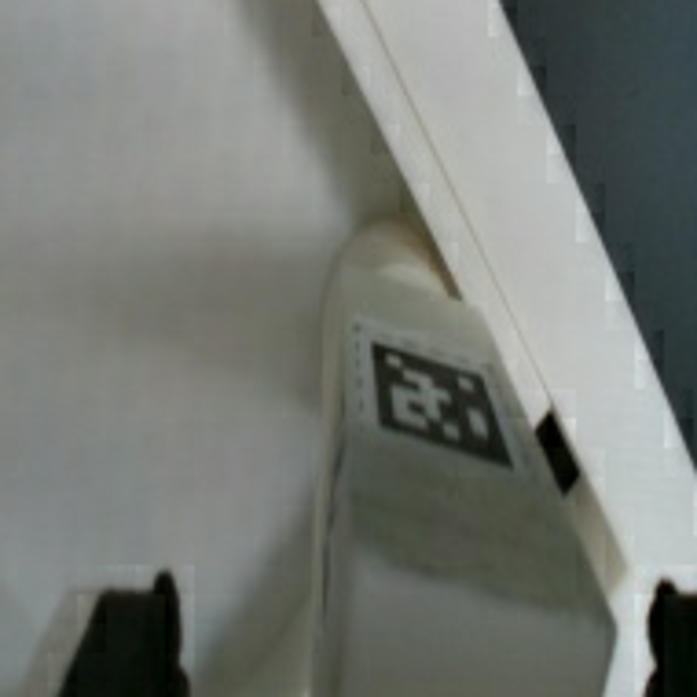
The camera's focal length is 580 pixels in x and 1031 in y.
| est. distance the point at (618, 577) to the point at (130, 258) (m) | 0.13 |
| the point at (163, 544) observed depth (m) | 0.16 |
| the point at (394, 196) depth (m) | 0.15 |
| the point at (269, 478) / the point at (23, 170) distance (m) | 0.07 |
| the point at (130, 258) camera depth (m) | 0.15 |
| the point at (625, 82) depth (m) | 0.15 |
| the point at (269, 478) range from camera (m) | 0.16 |
